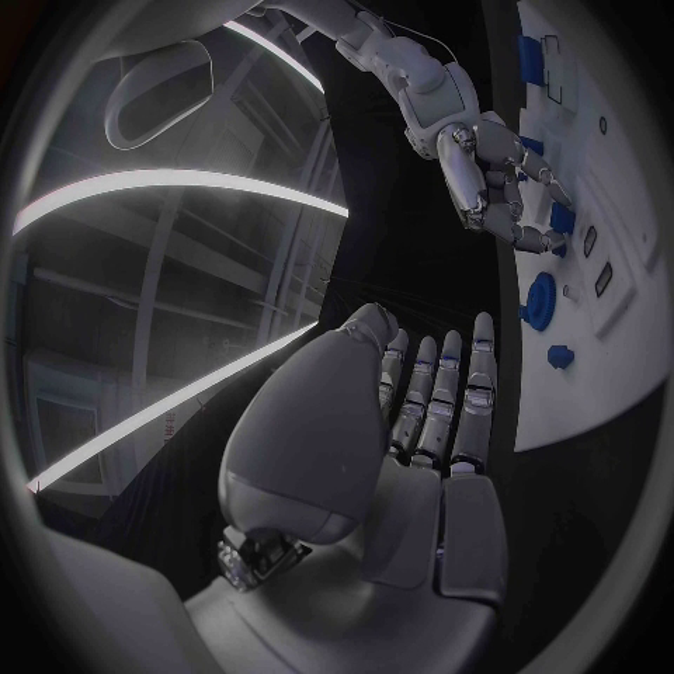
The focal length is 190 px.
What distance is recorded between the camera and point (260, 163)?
72.98 inches

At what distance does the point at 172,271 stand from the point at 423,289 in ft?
7.306

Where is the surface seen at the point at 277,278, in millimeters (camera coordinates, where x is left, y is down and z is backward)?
(809, -613, -2347)

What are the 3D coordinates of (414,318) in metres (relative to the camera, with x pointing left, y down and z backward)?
(-0.438, -0.097, -1.085)

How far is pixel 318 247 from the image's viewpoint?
2.831 m

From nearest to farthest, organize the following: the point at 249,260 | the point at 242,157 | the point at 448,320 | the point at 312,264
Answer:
the point at 448,320 < the point at 242,157 < the point at 249,260 < the point at 312,264

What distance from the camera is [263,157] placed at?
1862mm

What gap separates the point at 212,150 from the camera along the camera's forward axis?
134.0cm

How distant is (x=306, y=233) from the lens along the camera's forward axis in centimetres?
264.2

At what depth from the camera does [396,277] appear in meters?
1.241

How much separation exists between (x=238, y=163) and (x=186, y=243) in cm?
93.0

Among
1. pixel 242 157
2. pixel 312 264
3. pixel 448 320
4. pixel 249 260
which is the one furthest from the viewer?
pixel 312 264

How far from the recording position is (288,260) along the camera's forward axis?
2.445 metres

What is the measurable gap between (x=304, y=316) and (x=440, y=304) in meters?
2.000

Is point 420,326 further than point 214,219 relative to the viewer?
No

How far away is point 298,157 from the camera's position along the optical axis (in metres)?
2.262

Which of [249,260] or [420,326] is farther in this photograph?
[249,260]

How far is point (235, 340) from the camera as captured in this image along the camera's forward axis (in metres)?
2.204

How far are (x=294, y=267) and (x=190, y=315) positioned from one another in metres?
1.429

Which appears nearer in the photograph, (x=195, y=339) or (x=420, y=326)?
(x=420, y=326)

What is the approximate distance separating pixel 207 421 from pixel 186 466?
21.1 centimetres

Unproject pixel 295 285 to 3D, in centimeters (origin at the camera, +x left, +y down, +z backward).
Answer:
(61.5, -57.9, -256.3)

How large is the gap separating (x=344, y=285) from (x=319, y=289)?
5.184ft
